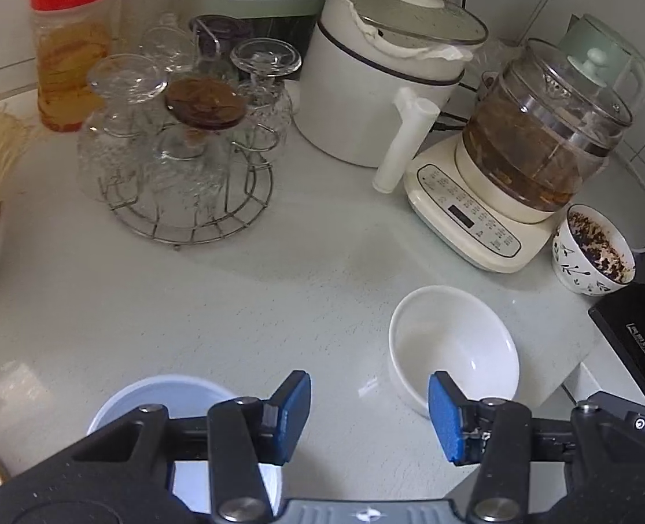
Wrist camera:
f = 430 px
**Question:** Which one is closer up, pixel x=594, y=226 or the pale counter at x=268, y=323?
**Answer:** Should be the pale counter at x=268, y=323.

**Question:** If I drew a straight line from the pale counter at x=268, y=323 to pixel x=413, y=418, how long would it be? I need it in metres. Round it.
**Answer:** About 0.14 m apart.

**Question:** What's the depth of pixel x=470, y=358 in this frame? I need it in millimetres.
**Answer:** It's roughly 360 mm from the lens.

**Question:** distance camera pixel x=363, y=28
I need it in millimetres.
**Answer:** Its depth is about 356 mm.

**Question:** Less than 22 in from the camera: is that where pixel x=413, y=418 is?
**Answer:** yes

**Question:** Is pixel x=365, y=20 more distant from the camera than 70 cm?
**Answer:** no

